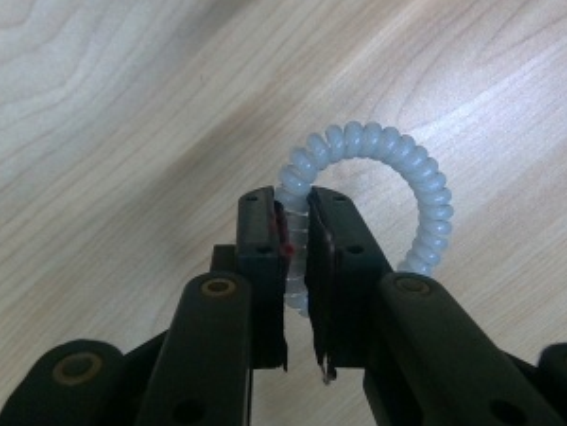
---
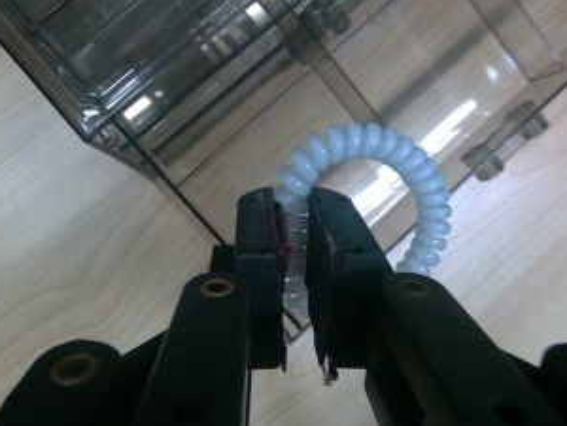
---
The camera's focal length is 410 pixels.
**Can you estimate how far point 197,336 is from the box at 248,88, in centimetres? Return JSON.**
{"result_cm": 19.2}

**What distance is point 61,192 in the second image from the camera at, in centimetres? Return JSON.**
{"result_cm": 21.7}

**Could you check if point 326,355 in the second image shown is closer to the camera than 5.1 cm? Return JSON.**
{"result": false}

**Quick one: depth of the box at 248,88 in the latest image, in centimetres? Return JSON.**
{"result_cm": 23.1}

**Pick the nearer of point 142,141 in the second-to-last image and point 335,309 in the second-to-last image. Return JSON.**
{"result": "point 335,309 in the second-to-last image"}

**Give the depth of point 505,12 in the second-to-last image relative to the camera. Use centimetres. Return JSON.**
{"result_cm": 15.9}

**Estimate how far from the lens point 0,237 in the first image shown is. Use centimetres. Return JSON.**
{"result_cm": 15.0}

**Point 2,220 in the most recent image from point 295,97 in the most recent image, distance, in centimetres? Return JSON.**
{"result_cm": 17.6}

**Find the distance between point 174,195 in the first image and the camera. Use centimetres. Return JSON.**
{"result_cm": 15.5}

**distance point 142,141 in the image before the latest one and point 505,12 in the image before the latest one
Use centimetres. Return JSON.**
{"result_cm": 14.5}

